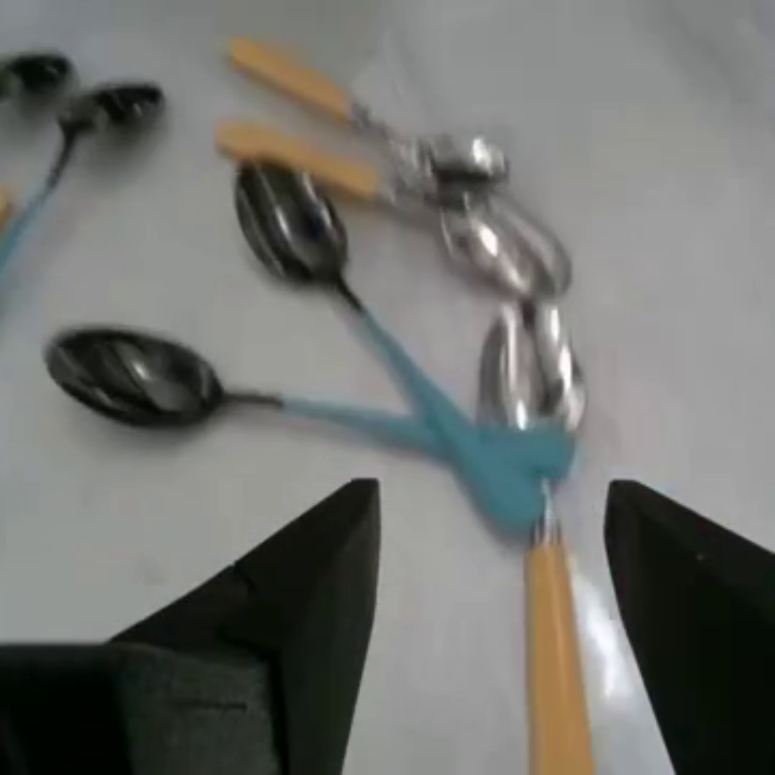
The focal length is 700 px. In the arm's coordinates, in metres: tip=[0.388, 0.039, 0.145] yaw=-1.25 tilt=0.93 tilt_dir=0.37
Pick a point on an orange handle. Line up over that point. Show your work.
Orange handle: at (550, 649)
Where the gripper would land: (486, 680)
Error right in the image ≈ 0.021 m
Error up in the image ≈ 0.009 m
Image right, in the arm's axes = (cos(yaw), sin(yaw)) = (cos(-1.25), sin(-1.25)) = (0.315, -0.949)
Image up, in the arm's axes = (-sin(yaw), cos(yaw)) = (0.949, 0.315)
Move = error right × image right + error up × image up = 0.021 × (0.315, -0.949) + 0.009 × (0.949, 0.315) = (0.015, -0.017) m
Target = tip + move = (0.388, 0.039) + (0.015, -0.017) = (0.403, 0.022) m
Distance to move = √(0.015² + (-0.017)²) = 0.023 m
Lined up to begin with (within 0.02 m)? 0.023 ≥ 0.02, so no
